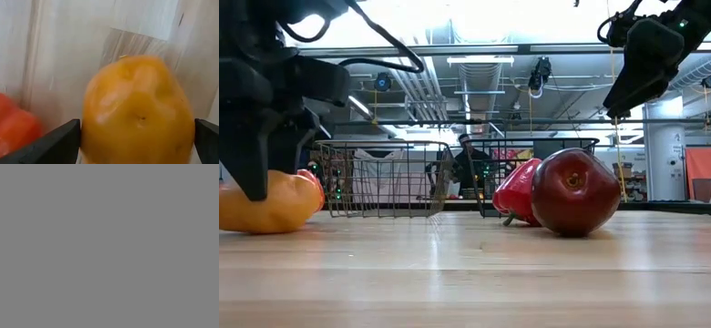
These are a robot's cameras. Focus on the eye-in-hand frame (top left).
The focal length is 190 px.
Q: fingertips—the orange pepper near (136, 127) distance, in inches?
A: Approx. 0.7 in
